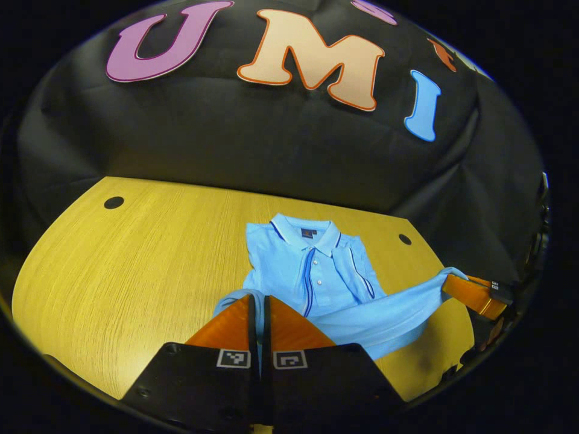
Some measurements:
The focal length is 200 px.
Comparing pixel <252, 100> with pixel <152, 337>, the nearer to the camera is pixel <152, 337>.
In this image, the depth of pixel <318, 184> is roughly 51 cm.
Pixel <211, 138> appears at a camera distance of 37 cm.
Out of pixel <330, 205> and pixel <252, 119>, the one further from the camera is pixel <330, 205>.
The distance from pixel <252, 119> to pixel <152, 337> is 47 cm.
